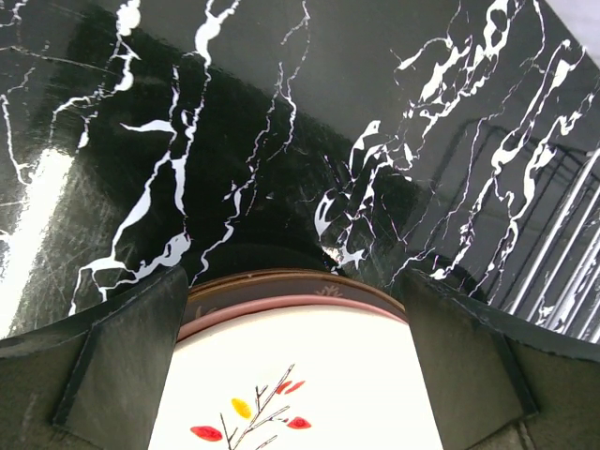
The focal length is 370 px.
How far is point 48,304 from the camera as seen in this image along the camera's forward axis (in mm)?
180

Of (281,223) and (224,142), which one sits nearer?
(224,142)

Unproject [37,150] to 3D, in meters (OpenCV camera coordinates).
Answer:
(-0.117, -0.035, 0.160)

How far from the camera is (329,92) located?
20.4 cm

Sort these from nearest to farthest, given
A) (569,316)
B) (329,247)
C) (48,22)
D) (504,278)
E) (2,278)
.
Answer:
(48,22)
(2,278)
(329,247)
(504,278)
(569,316)

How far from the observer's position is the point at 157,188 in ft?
0.605

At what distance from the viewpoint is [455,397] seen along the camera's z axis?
0.330 ft

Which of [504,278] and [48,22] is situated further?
[504,278]

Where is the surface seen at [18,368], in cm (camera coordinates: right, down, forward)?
(-4.6, 2.3, 5.9)

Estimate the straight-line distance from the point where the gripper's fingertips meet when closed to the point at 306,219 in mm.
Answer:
78

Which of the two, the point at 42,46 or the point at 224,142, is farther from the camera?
the point at 224,142

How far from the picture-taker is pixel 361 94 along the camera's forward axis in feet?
0.697

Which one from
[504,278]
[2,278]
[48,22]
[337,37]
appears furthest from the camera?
[504,278]

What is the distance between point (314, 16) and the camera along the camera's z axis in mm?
189

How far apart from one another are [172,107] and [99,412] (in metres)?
0.138

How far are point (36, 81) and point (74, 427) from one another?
0.145 metres

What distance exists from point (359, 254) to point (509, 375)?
0.172 m

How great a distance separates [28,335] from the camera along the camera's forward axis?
0.080 m

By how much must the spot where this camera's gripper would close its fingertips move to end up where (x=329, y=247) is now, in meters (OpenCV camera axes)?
(0.020, -0.007, 0.086)

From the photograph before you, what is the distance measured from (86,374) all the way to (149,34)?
14.8 cm

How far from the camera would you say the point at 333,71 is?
20.2 cm

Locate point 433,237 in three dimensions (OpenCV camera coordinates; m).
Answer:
(0.097, 0.007, 0.268)

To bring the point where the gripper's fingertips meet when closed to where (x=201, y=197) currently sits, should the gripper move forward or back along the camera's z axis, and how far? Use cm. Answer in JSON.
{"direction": "forward", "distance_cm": 4.5}

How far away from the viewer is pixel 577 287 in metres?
0.367

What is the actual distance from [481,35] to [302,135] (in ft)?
0.453

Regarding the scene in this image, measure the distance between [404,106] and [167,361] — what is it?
193mm

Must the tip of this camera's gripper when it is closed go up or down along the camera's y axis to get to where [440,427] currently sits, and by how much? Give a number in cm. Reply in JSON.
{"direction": "down", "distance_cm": 4.2}
